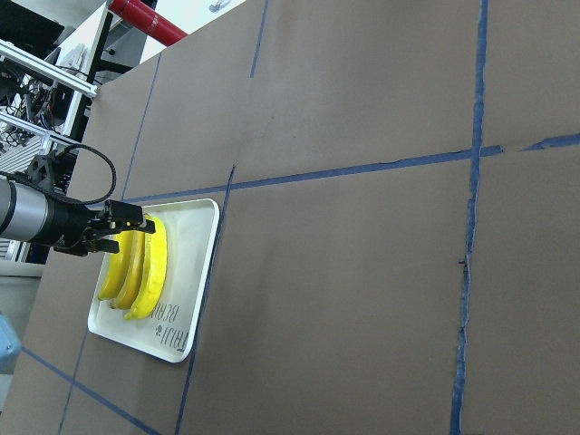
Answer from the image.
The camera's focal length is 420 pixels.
* **nearest pick (the spot at pixel (x=439, y=211), the spot at pixel (x=199, y=348)):** the spot at pixel (x=439, y=211)
* **the spot at pixel (x=487, y=322) distance to camera:** 36.8cm
* **shallower of the spot at pixel (x=150, y=205) and the spot at pixel (x=548, y=24):** the spot at pixel (x=548, y=24)
* **front-most of the spot at pixel (x=133, y=282), the spot at pixel (x=290, y=102):** the spot at pixel (x=290, y=102)
* **the spot at pixel (x=199, y=348) to the spot at pixel (x=548, y=24) straight line:** 58.8cm
